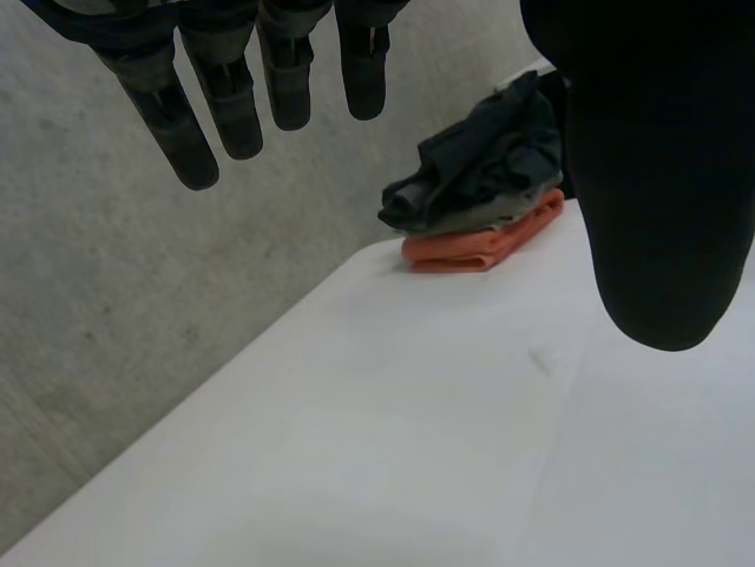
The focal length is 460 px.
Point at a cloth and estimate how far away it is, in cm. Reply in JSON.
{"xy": [473, 251], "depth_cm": 62.2}
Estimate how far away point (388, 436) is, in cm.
40.7
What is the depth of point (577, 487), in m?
0.289
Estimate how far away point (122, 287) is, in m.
0.630
